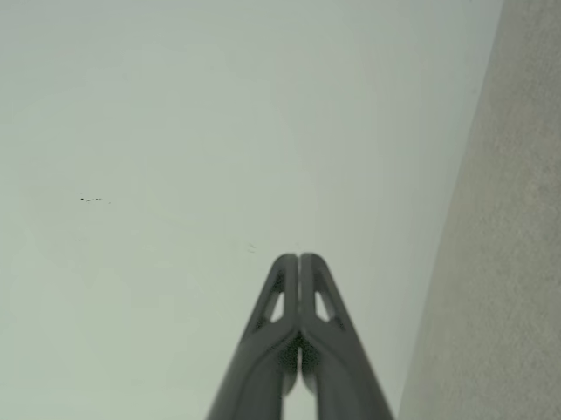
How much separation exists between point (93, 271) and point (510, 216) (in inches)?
23.69

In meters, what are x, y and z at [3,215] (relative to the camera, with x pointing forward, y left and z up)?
(0.630, 0.405, -0.008)

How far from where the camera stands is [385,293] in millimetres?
659

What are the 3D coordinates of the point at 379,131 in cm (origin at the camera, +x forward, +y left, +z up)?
(57.1, -13.1, 10.5)

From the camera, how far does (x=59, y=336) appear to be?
724 mm

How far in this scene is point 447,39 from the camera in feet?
1.701

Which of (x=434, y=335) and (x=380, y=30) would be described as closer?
(x=434, y=335)

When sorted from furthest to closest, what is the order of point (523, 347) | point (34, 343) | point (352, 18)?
point (34, 343) > point (352, 18) > point (523, 347)

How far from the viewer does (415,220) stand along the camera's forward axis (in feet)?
2.005

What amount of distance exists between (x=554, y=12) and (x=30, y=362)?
0.880 meters

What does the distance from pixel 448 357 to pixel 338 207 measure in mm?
287

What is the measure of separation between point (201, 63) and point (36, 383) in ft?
2.156

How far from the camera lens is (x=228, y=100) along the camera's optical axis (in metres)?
0.564

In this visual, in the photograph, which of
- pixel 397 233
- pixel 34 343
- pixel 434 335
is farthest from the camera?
pixel 34 343

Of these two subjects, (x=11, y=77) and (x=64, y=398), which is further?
(x=64, y=398)

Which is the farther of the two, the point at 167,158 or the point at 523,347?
the point at 167,158

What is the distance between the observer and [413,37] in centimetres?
52.2

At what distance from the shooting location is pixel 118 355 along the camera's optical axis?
74.0 cm

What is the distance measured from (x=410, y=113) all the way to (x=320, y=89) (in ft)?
0.399

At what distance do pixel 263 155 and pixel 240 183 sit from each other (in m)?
0.052

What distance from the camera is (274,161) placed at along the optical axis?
594 mm

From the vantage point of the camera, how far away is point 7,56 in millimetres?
548

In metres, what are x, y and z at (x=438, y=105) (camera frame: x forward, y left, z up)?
(0.553, -0.204, 0.136)
